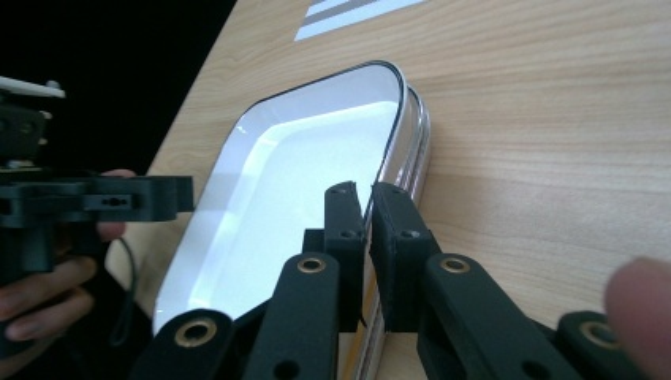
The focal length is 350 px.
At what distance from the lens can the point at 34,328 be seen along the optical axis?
19.9 centimetres

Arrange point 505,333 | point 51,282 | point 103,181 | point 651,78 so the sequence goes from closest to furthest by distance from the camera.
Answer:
point 505,333, point 651,78, point 103,181, point 51,282

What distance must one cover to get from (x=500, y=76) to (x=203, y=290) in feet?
0.66

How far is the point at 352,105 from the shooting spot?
0.18 meters

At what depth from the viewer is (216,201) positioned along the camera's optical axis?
8.90 inches

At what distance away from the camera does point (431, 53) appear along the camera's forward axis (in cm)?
18.2

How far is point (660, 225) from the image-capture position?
0.10 meters

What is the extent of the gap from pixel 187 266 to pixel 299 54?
0.18 meters

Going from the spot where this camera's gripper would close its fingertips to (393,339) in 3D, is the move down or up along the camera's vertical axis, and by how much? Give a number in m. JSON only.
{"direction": "down", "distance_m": 0.052}

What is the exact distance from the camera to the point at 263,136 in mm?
238

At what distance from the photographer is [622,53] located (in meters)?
0.12

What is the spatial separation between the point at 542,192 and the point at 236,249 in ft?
0.55

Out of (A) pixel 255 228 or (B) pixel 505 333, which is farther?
(A) pixel 255 228

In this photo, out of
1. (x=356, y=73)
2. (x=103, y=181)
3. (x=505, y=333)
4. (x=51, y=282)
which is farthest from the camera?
(x=51, y=282)

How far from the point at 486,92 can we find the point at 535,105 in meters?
0.02

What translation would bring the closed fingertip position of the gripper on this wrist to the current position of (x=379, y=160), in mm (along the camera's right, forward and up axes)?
(11, 46, 20)

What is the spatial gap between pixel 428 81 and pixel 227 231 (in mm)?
153

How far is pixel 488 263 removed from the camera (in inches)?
4.84

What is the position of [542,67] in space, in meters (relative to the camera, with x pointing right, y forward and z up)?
(0.084, 0.139, 0.050)

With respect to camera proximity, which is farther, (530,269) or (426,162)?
(426,162)

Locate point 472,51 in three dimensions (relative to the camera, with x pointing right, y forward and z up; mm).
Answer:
(66, 165, 67)

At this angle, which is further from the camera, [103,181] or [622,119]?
[103,181]

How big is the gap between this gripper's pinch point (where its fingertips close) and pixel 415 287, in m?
0.04

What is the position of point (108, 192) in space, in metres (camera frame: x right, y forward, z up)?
(-0.123, 0.186, -0.002)

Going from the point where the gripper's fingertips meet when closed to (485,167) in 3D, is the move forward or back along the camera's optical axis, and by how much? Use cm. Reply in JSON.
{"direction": "forward", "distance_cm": 2.6}

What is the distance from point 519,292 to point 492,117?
71mm

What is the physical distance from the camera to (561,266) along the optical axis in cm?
10.8
